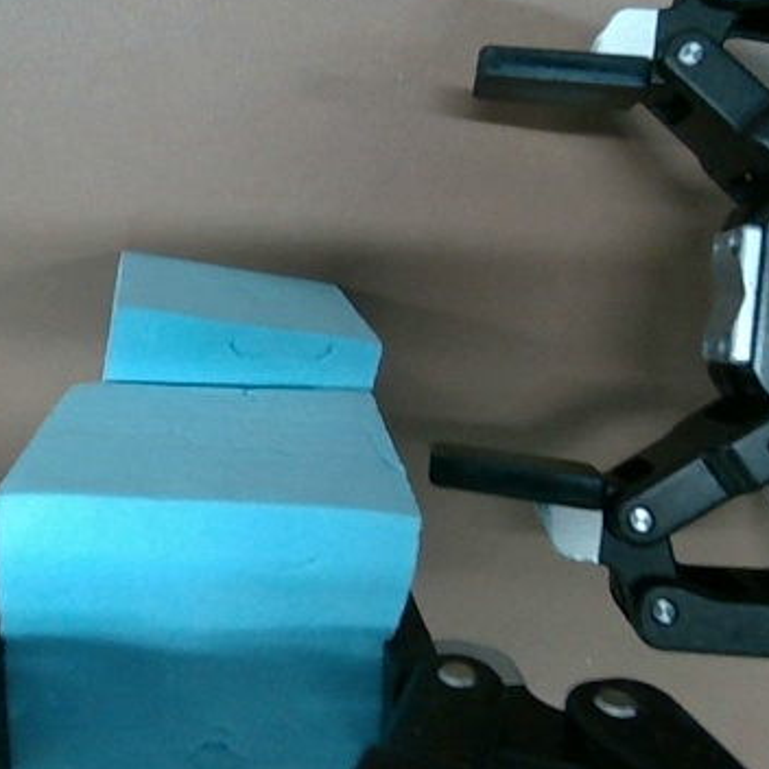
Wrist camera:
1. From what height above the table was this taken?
It's 9.2 in up.
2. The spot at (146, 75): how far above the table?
Its height is 0.0 in.
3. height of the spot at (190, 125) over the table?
Its height is 0.0 in.
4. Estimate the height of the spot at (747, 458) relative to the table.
Its height is 3.4 in.
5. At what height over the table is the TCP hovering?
I'd estimate 3.5 in.
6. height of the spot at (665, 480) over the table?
It's 3.2 in up.
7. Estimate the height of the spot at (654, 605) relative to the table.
It's 3.4 in up.
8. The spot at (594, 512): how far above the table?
It's 2.9 in up.
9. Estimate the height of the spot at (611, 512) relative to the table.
Its height is 3.0 in.
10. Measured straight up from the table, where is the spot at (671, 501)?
Its height is 3.2 in.
